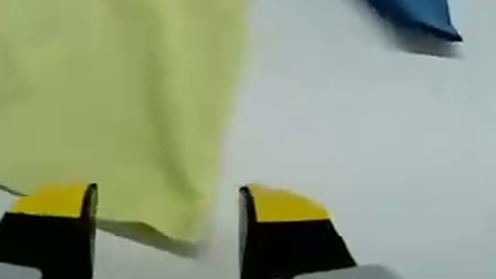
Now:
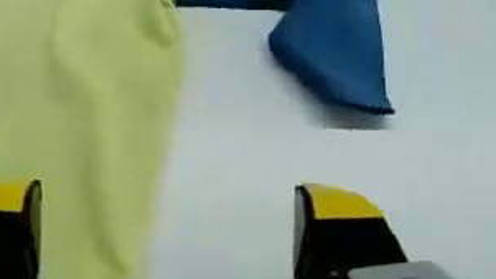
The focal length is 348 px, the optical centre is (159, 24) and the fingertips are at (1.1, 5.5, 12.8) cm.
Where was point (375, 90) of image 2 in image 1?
[443, 18]
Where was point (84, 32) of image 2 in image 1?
out of view
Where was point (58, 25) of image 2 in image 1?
out of view
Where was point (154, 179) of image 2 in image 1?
[225, 94]
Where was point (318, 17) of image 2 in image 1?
out of view
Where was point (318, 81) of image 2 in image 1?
[390, 4]
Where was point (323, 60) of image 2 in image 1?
out of view
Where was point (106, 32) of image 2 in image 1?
out of view
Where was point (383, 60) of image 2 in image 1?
out of view
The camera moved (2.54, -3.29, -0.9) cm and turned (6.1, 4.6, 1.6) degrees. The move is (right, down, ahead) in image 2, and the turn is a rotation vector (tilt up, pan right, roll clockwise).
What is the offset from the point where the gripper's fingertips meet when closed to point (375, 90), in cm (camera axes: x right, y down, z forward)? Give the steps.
Match in image 1: (443, 18)
Lens distortion: too large to triangulate
Depth ≈ 18.8 cm
Right of the camera ≈ 13.8 cm
Down from the camera ≈ 4.2 cm
From the fingertips = (right, down, depth) - fingertips = (13.8, 4.2, 18.8) - (1.1, 5.5, 12.8) = (12.7, -1.3, 6.0) cm
Between the fingers? no
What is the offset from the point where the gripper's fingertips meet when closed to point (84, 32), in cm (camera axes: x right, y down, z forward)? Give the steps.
Match in image 1: out of view, so can't triangulate
Depth ≈ 28.2 cm
Right of the camera = (x - centre x) × depth / focal length = (84 - 159) × 28.2 / 348 = -6.1 cm
Down from the camera = (y - centre y) × depth / focal length = (32 - 24) × 28.2 / 348 = 0.6 cm
From the fingertips = (right, down, depth) - fingertips = (-6.1, 0.6, 28.2) - (1.1, 5.5, 12.8) = (-7.2, -4.9, 15.4) cm
Between the fingers? no
